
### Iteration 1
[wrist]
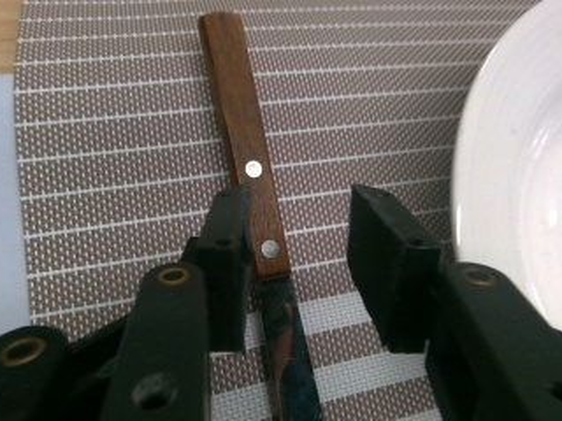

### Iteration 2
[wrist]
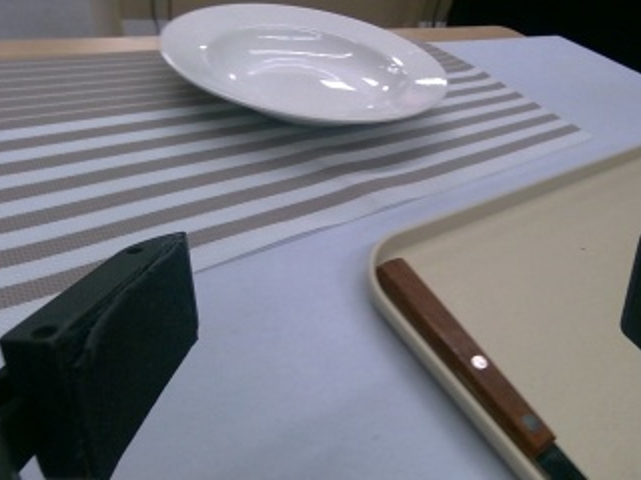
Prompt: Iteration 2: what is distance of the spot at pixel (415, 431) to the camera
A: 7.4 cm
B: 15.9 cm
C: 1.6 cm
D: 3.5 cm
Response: B

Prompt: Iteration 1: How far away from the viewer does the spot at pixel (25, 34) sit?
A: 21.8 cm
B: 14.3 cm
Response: B

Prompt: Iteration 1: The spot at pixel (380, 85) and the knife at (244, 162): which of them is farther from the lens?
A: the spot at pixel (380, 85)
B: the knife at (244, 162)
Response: A

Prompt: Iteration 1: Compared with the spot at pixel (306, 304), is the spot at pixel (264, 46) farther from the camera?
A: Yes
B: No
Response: A

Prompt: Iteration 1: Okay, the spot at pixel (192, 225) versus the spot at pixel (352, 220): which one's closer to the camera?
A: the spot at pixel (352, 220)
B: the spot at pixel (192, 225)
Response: A

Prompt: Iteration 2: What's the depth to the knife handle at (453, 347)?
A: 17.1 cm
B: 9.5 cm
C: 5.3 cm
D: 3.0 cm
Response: A

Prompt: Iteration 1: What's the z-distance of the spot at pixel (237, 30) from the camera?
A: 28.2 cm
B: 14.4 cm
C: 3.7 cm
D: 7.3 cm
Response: B

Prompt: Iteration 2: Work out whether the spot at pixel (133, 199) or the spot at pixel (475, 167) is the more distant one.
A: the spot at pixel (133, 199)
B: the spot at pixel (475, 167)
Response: B

